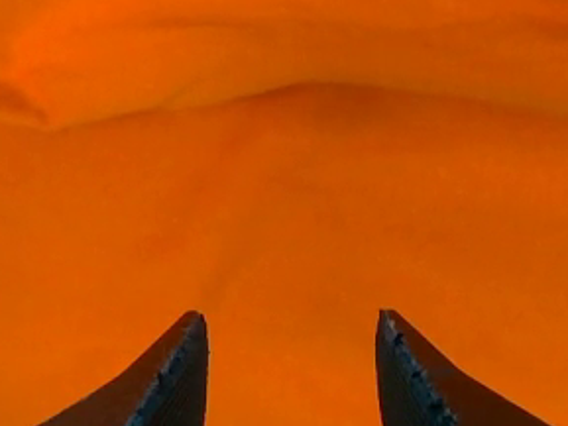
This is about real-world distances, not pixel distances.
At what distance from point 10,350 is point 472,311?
0.166 m

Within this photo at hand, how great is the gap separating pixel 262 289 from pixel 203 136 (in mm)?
53

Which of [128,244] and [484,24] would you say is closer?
[484,24]

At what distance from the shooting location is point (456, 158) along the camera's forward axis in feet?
0.719

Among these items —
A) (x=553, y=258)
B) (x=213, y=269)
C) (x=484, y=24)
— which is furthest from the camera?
(x=213, y=269)

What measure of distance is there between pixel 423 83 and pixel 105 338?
14.2 centimetres

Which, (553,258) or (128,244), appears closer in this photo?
(553,258)

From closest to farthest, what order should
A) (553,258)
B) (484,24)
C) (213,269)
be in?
1. (484,24)
2. (553,258)
3. (213,269)

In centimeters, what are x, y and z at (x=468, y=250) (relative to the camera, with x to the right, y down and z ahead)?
(5.5, 1.1, 22.9)

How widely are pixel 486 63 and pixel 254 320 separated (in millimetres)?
111

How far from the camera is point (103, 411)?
9.6 cm

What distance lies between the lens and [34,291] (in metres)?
0.271

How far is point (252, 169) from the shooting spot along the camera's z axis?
235mm

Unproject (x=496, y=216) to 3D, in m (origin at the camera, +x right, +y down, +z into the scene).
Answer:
(0.062, 0.001, 0.223)

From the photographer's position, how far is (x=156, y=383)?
10.6cm

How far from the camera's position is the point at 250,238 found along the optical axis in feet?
0.800

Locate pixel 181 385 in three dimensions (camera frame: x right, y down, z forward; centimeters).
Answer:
(-1.4, 2.5, 11.0)

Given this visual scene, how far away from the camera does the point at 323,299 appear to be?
246 mm

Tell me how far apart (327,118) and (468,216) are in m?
0.050

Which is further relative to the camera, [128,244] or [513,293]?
[128,244]

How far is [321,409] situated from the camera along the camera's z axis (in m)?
0.261

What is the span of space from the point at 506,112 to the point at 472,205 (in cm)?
2.9

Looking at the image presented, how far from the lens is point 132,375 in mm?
110
